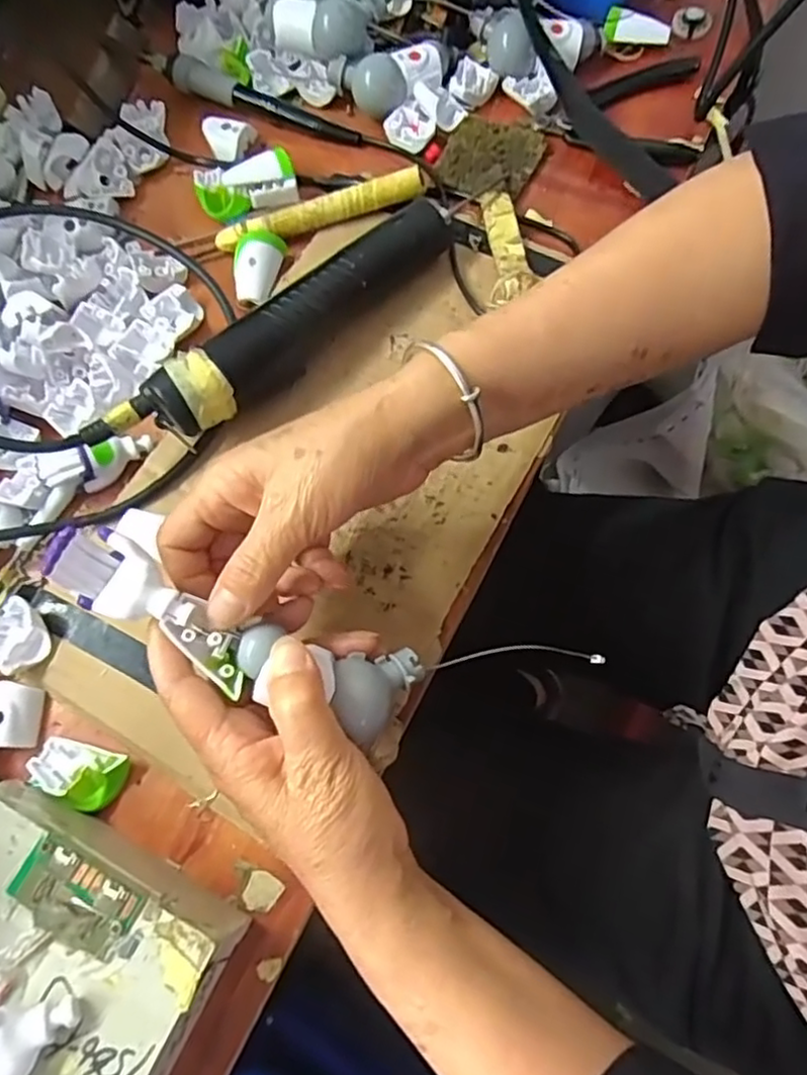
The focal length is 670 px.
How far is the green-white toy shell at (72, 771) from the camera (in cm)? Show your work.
Edge pixels: (27, 761), (123, 789)
True span across the line of sight ≈ 4.8 cm
Apparent span = √((123 − 27)² + (789 − 761)²) = 100 px
Depth = focal length × true span ÷ apparent span = 670 × 4.8 ÷ 100 = 32.2 cm
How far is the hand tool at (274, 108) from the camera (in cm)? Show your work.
Edge pixels: (148, 54), (353, 146)
True span across the line of sight ≈ 15.4 cm
Apparent span = √((353 − 148)² + (146 − 54)²) = 225 px
Depth = focal length × true span ÷ apparent span = 670 × 15.4 ÷ 225 = 45.9 cm
